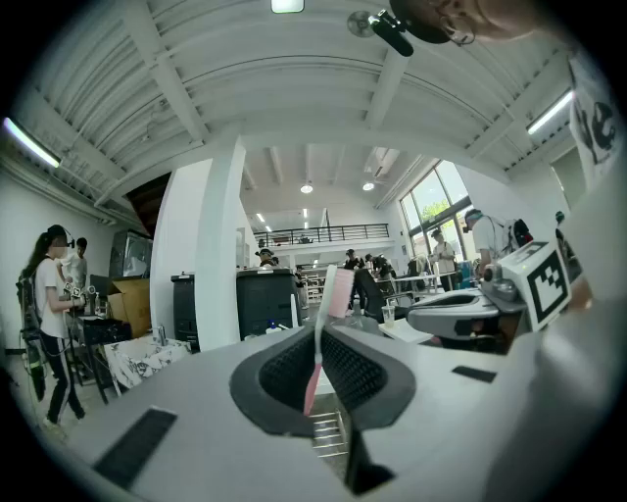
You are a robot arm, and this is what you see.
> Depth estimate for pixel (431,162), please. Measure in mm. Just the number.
3693
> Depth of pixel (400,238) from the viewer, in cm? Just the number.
616.6
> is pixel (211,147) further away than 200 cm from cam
Nope
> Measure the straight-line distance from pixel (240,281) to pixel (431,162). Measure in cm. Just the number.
604.8
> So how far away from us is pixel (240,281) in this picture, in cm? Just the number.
115.8
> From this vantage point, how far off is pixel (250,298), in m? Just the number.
1.142
